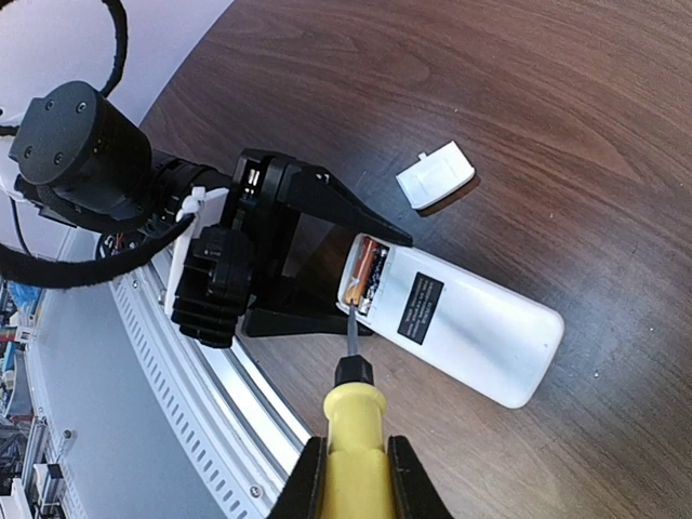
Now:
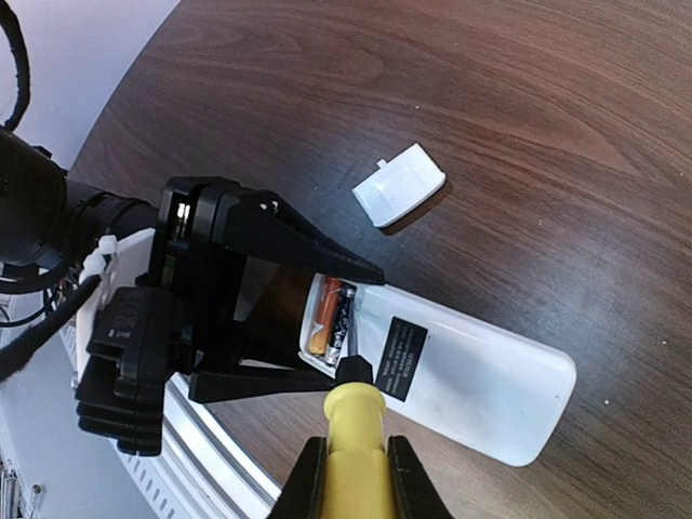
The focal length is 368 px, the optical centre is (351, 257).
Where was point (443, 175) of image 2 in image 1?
[473, 170]
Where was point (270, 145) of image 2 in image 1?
[326, 133]
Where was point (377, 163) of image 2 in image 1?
[419, 156]
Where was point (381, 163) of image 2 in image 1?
[421, 156]
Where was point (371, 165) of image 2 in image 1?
[413, 157]
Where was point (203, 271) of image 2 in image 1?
[272, 228]
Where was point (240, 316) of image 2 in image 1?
[288, 272]
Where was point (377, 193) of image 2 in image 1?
[417, 180]
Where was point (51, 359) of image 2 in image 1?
[98, 310]
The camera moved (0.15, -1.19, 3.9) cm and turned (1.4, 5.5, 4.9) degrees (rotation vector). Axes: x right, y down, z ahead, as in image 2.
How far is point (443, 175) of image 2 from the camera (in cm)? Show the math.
Same point in image 1: (473, 170)
Lens distortion: too large to triangulate
Depth by eye ≈ 19.7 cm
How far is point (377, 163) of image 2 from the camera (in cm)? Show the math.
Same point in image 1: (419, 156)
Lens distortion: small
With the camera's turn undone = (419, 156) rotated by (-1.4, -5.5, -4.9) degrees = (374, 163)
Disparity in x = 374 - 377 = -3 px, too small to triangulate
Depth by eye ≈ 22.0 cm
